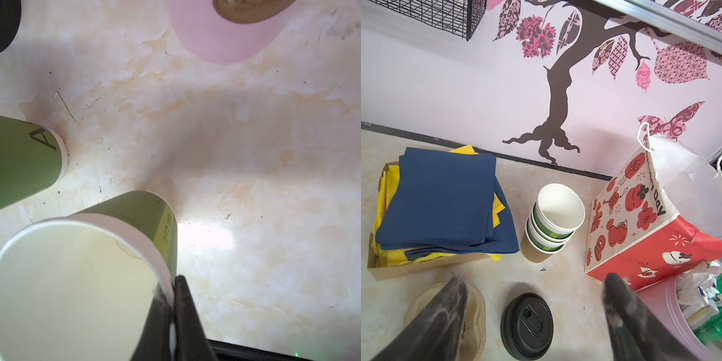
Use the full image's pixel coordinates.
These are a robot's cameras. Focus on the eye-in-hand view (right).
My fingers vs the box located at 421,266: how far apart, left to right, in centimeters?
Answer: It's 18.8 cm to the left.
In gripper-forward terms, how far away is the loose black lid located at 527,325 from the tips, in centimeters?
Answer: Approximately 12.9 cm.
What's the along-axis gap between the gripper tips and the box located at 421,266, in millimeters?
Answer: Roughly 184 mm ahead of the tips.
